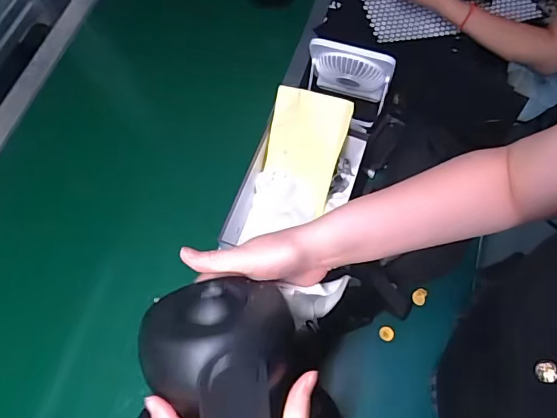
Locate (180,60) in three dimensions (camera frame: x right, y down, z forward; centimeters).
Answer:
(-23.3, -35.6, 111.9)

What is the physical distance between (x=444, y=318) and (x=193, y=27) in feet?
2.81

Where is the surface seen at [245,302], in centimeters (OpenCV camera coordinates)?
(-2.4, 7.0, 34.8)

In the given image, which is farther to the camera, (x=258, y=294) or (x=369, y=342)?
(x=369, y=342)

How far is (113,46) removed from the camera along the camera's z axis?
103.2 cm

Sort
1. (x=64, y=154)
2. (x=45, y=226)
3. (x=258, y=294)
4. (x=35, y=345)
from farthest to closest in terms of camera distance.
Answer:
1. (x=64, y=154)
2. (x=45, y=226)
3. (x=35, y=345)
4. (x=258, y=294)

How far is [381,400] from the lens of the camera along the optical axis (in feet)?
2.03

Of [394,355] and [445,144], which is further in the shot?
[445,144]

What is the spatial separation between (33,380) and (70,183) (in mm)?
398

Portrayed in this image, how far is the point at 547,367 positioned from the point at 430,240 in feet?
0.60

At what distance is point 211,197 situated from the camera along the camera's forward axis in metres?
1.26

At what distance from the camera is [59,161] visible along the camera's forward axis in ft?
3.33

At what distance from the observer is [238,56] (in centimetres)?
114.2

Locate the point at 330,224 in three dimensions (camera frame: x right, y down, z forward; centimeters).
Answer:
(4.5, 1.4, 39.1)

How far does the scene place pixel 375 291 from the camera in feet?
2.12

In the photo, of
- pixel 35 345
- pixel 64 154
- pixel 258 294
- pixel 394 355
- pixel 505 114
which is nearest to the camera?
pixel 258 294

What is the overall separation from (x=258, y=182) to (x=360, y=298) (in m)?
0.23

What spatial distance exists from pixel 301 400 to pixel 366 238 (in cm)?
14.1

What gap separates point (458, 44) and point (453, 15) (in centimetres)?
6.3

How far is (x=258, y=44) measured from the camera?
1.14 m

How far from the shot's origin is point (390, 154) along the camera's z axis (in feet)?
2.47

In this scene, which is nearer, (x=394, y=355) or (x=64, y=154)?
(x=394, y=355)

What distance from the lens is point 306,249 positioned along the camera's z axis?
379 millimetres
